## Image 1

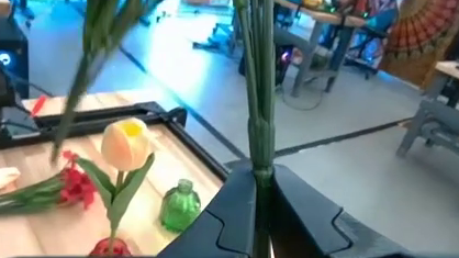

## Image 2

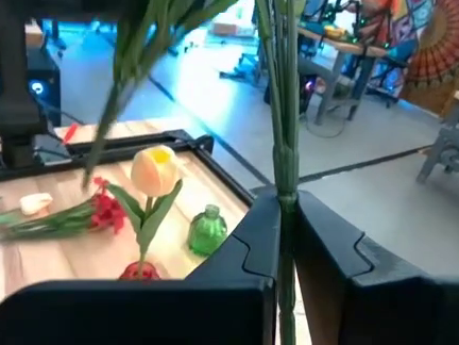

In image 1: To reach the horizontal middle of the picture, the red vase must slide right.
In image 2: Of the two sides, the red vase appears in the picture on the left.
